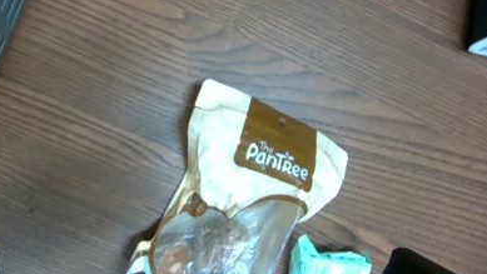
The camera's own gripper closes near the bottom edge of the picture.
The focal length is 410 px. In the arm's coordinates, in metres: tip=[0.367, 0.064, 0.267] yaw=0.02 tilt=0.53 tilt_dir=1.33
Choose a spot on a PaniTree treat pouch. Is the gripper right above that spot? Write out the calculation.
PaniTree treat pouch: pixel (264, 173)
Spot straight below the gripper: (140, 175)
Offset right in the picture: about 0.098 m
Offset up in the picture: about 0.006 m
Picture right, in the arm's axes = (cos(yaw), sin(yaw)) = (cos(0.02), sin(0.02)) = (1.000, 0.020)
Picture up, in the arm's axes = (-sin(yaw), cos(yaw)) = (-0.020, 1.000)
Move = offset right * picture right + offset up * picture up = 0.098 * (1.000, 0.020) + 0.006 * (-0.020, 1.000) = (0.098, 0.008) m
New position = tip + move = (0.367, 0.064) + (0.098, 0.008) = (0.465, 0.072) m
Length of the move = sqrt(0.098^2 + 0.008^2) = 0.098 m
Lined up (within 0.02 m)? 0.098 >= 0.02, so no
